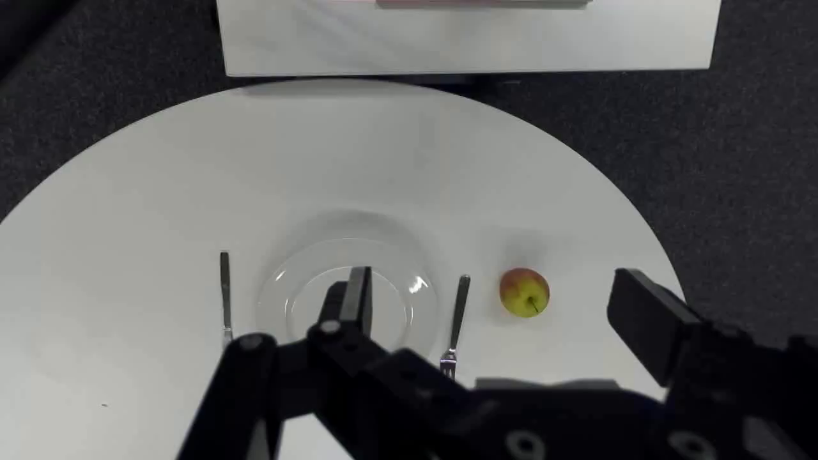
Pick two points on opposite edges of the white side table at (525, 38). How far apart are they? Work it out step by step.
True size ≈ 58.6 cm
Edge pixels: (222, 38), (714, 38)
Apparent size = 714 − 222 = 492 px
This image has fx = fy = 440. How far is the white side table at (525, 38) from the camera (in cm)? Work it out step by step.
Distance = focal length × true size / apparent size = 440 × 58.6 / 492 = 52.4 cm
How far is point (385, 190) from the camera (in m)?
0.585
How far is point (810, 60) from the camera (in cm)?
133.6
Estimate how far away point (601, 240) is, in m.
0.637
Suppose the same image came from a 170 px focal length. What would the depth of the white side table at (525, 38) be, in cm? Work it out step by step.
Distance = focal length × true size / apparent size = 170 × 58.6 / 492 = 20.2 cm
